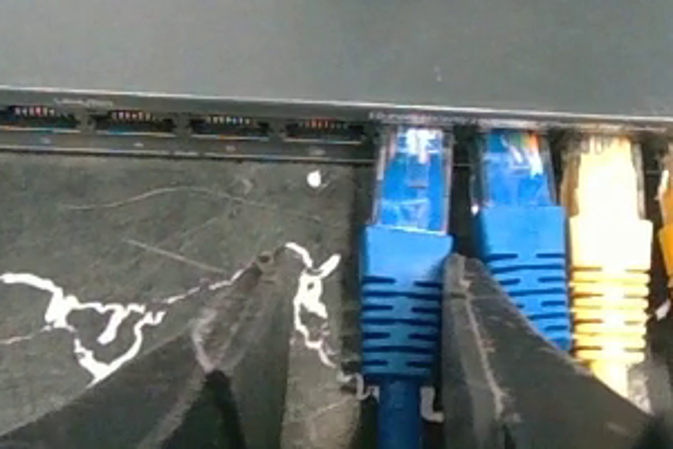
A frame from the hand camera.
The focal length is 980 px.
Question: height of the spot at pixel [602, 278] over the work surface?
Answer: Relative to the work surface, the height of the spot at pixel [602, 278] is 15 millimeters.

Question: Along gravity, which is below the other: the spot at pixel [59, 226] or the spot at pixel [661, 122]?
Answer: Of the spot at pixel [59, 226] and the spot at pixel [661, 122], the spot at pixel [59, 226] is lower.

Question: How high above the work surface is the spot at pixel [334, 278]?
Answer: Measured up from the work surface, the spot at pixel [334, 278] is at 0 millimeters.

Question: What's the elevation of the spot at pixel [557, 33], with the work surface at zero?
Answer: Measured up from the work surface, the spot at pixel [557, 33] is at 26 millimeters.

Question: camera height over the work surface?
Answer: The camera is 154 millimeters above the work surface.

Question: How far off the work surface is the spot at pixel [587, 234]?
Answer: Measured up from the work surface, the spot at pixel [587, 234] is at 16 millimeters.

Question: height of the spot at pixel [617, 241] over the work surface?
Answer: Relative to the work surface, the height of the spot at pixel [617, 241] is 17 millimeters.

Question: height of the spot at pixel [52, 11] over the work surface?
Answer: The spot at pixel [52, 11] is 25 millimeters above the work surface.

